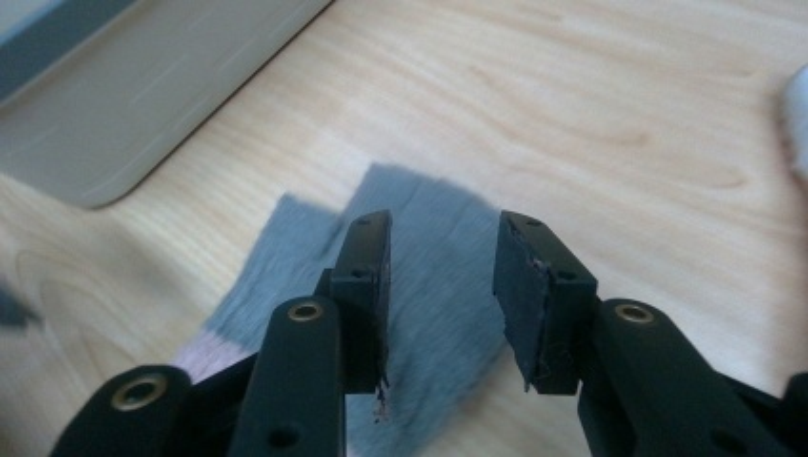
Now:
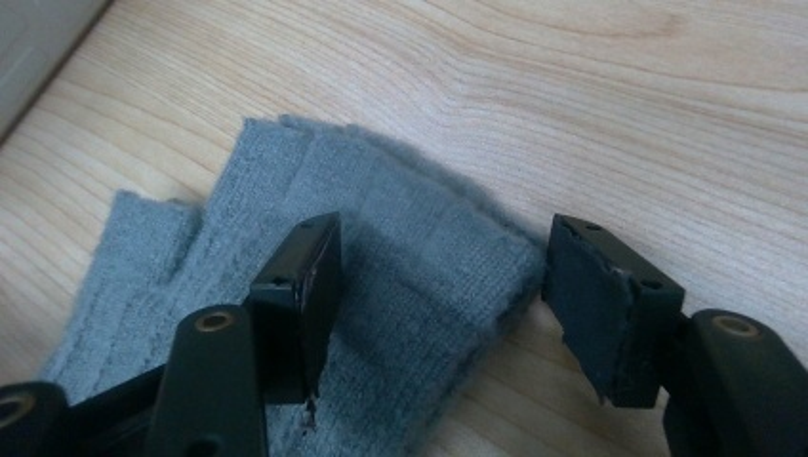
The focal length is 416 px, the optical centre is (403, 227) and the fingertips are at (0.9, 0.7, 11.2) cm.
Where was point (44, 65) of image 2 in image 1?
[210, 109]
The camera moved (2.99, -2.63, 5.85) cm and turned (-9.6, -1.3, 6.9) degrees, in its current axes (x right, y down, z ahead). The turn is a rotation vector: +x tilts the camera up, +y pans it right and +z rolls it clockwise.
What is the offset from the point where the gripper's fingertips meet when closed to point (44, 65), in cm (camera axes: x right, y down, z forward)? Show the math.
Same point in image 1: (210, 109)
Lens distortion: small
Without the rotation = (210, 109) rotated by (9.6, 1.3, -6.9) degrees = (193, 57)
Shift in x = 193 − 44 = 149 px
Pixels from centre = 193 − 403 = -210 px
Depth = (focal length × move right − pixels from centre × move ahead) / shift = (416 × 2.99 − (-210) × 5.85) / 149 = (1243.84 − (-1228.5)) / 149 = 2472.34 / 149 = 16.6 cm
Right of the camera ≈ -14.5 cm
Down from the camera ≈ -6.6 cm
Offset = (right, down, depth) − fingertips = (-14.5, -6.6, 16.6) − (0.9, 0.7, 11.2) = (-15.4, -7.3, 5.4) cm
Would the fingertips close on that exact spot? no
